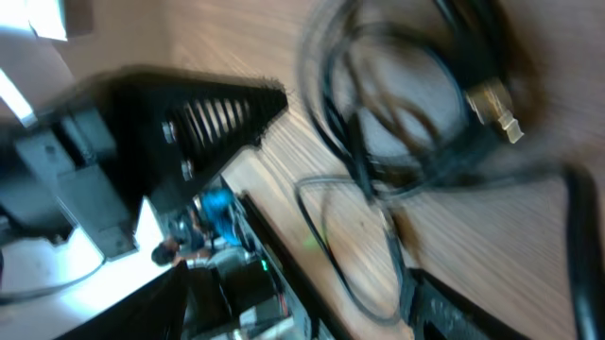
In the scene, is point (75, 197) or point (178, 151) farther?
point (178, 151)

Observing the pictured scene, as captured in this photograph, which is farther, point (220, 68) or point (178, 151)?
point (220, 68)

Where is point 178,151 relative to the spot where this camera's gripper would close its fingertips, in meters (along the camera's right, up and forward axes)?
(-0.057, 0.043, 0.050)

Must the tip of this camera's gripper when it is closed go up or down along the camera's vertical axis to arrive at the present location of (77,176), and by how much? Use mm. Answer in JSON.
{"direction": "up", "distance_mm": 32}

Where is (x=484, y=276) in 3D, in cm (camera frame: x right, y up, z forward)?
(9.2, -5.4, 15.2)

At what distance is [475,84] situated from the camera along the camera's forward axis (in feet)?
0.406

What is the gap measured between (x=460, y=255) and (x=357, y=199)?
82 mm

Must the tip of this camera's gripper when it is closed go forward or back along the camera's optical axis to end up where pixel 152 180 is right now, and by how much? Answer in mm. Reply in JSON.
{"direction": "forward", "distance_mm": 49}

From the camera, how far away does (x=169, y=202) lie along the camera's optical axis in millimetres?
150

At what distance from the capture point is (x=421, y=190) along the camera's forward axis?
0.169 metres

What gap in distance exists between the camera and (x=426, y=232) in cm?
17.7

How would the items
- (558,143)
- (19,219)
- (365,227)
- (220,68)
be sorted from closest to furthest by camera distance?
(558,143)
(19,219)
(365,227)
(220,68)

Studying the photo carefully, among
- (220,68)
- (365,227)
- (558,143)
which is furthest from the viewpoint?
(220,68)

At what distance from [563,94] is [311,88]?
0.157 meters

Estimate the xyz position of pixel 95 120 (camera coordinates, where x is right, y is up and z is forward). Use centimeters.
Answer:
(-7.2, 1.7, 10.7)

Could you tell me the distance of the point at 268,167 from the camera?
37.0 centimetres

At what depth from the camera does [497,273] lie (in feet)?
0.475

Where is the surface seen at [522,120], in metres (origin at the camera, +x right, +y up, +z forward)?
(0.083, 0.018, 0.114)

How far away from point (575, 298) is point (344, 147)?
14.0 cm

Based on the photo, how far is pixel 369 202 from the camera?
215 mm

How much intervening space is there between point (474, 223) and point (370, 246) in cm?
9.9

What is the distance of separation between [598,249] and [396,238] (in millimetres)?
106

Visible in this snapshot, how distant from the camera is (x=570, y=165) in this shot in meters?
0.105

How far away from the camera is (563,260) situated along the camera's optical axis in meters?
0.117

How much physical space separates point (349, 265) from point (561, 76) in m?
0.216

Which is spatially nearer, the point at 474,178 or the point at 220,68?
the point at 474,178

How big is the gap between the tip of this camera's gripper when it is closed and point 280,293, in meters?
0.324
